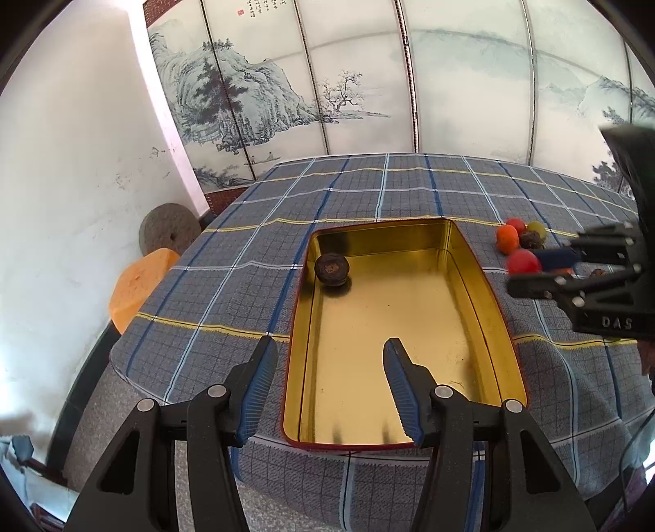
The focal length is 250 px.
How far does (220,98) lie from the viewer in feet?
3.461

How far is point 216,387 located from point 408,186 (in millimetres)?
480

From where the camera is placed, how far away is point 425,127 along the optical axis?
0.794 meters

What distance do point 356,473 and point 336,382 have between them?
0.086 m

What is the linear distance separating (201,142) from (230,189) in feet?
1.299

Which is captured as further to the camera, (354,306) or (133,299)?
(133,299)

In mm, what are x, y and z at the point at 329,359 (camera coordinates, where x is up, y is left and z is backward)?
(-79, -1, -232)

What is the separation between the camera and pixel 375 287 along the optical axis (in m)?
0.286

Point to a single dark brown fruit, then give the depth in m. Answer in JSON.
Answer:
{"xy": [332, 268], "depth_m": 0.286}

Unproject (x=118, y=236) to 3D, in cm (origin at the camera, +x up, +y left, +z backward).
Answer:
(24.1, 125.4, -110.2)

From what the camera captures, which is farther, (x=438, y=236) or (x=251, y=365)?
(x=438, y=236)

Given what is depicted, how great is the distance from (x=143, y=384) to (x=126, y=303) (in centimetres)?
58.0

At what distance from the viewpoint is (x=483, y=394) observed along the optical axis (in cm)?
17.2

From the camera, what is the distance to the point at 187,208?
149.0cm

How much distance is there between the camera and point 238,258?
1.243ft

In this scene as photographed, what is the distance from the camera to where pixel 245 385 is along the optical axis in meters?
0.078

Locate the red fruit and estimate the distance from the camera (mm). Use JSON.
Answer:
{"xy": [524, 262], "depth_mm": 150}

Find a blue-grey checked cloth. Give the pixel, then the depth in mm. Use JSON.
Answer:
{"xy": [246, 287], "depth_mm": 324}

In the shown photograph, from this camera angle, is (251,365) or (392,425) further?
(392,425)

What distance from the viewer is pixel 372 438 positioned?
0.561 feet
